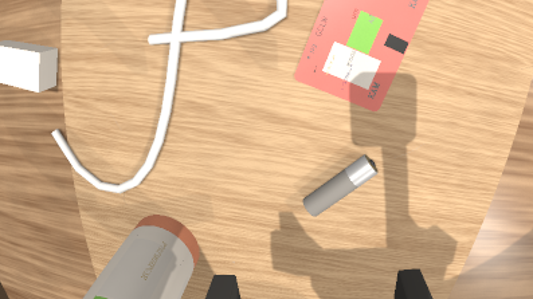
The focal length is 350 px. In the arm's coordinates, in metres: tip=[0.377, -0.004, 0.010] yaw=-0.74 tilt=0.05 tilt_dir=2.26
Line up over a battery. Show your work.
Battery: pixel (340, 185)
Where the gripper would land: (321, 179)
Gap right in the picture ~ 0.011 m
Gap up in the picture ~ 0.002 m
Picture right, in the arm's axes = (cos(yaw), sin(yaw)) = (cos(-0.74), sin(-0.74)) = (0.738, -0.674)
Picture up, in the arm's axes = (-sin(yaw), cos(yaw)) = (0.674, 0.738)
Move = gap right * picture right + gap up * picture up = 0.011 * (0.738, -0.674) + 0.002 * (0.674, 0.738) = (0.009, -0.006) m
New position = tip + move = (0.377, -0.004) + (0.009, -0.006) = (0.386, -0.010) m
Length of the move = sqrt(0.009**2 + (-0.006)**2) = 0.011 m
Lined up before moving (within 0.02 m)? 0.011 < 0.02, so yes
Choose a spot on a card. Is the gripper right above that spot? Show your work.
Card: pixel (364, 27)
Where the gripper would land: (321, 179)
Gap right in the picture ~ 0.026 m
Gap up in the picture ~ 0.094 m
Picture right, in the arm's axes = (cos(yaw), sin(yaw)) = (cos(-0.74), sin(-0.74)) = (0.738, -0.674)
Picture up, in the arm's axes = (-sin(yaw), cos(yaw)) = (0.674, 0.738)
Move = gap right * picture right + gap up * picture up = 0.026 * (0.738, -0.674) + 0.094 * (0.674, 0.738) = (0.083, 0.052) m
New position = tip + move = (0.377, -0.004) + (0.083, 0.052) = (0.460, 0.048) m
Length of the move = sqrt(0.083**2 + 0.052**2) = 0.098 m
Lined up (within 0.02 m)? 0.098 >= 0.02, so no
